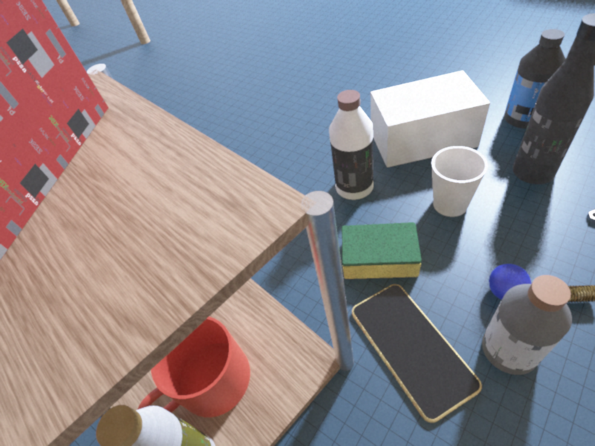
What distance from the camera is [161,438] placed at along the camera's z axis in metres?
0.319

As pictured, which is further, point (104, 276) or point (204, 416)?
point (204, 416)

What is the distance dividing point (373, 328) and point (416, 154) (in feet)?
1.035

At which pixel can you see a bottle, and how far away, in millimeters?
[533, 76], 602 millimeters

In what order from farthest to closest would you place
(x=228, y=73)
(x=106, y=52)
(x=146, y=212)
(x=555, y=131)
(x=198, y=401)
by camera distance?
1. (x=106, y=52)
2. (x=228, y=73)
3. (x=555, y=131)
4. (x=198, y=401)
5. (x=146, y=212)

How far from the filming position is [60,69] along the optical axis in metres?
0.307

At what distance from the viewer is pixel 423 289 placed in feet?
1.685

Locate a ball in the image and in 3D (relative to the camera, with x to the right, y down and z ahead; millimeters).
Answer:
[507,279], at (247, 66, 459)

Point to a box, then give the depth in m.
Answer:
(428, 117), 0.597 m

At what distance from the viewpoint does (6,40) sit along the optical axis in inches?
10.33

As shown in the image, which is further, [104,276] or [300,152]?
[300,152]

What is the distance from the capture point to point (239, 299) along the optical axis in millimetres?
534

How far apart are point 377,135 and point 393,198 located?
0.131 metres

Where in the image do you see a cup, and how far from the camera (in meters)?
[456,169], 0.574 meters

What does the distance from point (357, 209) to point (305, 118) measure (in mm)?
266

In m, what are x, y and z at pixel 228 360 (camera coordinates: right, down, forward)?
(-0.071, 0.142, 0.401)

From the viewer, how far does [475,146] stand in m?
0.659

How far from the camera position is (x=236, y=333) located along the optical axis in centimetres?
50.3

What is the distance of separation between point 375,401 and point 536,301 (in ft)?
0.666

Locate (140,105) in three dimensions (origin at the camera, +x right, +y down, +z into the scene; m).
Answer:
(-0.144, -0.108, 0.357)

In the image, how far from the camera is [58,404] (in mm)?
192
